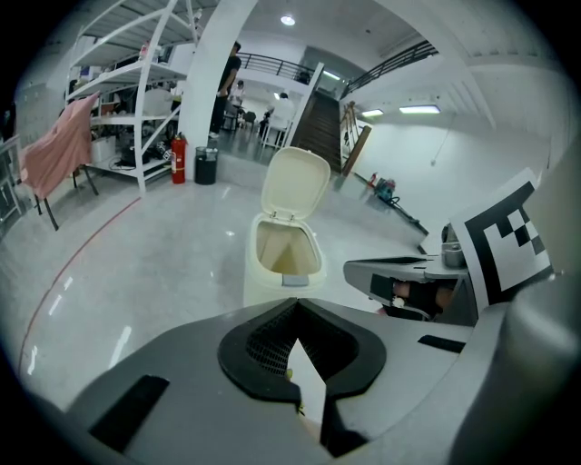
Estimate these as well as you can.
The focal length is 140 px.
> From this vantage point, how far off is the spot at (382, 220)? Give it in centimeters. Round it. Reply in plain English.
Around 168 cm.
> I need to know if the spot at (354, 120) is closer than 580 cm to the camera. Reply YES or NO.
YES
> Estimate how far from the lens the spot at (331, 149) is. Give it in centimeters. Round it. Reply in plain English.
Its depth is about 318 cm.
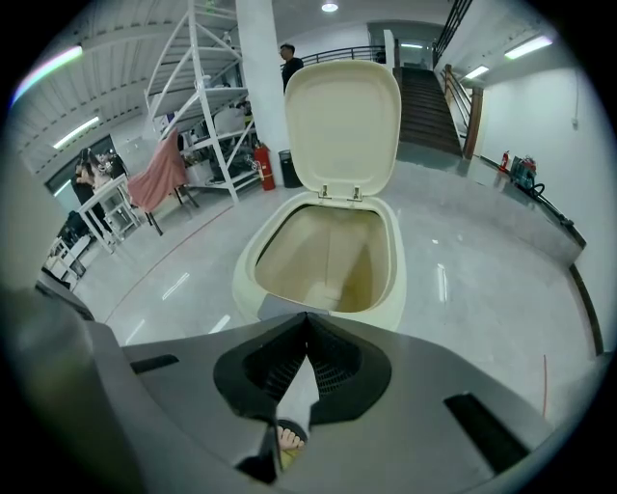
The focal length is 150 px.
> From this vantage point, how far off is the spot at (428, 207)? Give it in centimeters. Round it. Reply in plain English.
Around 92 cm.
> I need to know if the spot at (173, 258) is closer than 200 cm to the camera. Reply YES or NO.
YES
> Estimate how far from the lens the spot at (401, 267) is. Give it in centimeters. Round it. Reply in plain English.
Its depth is about 15 cm.
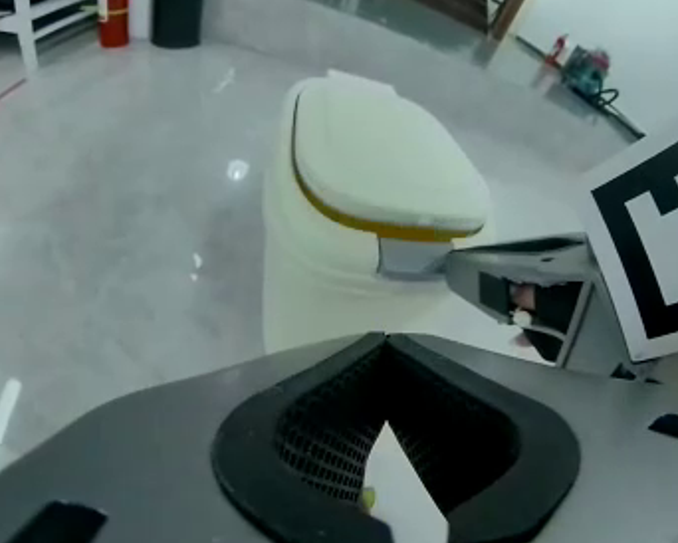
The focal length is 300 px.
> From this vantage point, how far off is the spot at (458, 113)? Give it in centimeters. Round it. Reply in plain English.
Around 127 cm.
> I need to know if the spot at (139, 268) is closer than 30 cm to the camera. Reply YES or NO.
NO
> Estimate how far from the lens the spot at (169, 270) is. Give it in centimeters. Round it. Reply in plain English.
Its depth is about 54 cm.
